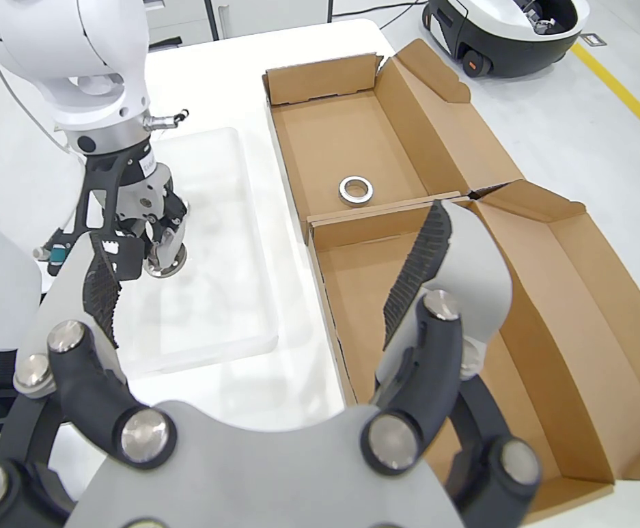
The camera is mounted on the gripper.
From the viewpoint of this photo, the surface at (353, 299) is 17 in away.
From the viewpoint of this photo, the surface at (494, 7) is 54 in away.
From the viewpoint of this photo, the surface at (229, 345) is 16 in away.
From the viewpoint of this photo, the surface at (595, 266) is 21 in away.
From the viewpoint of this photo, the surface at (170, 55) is 25 in away.
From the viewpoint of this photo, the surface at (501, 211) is 19 in away.
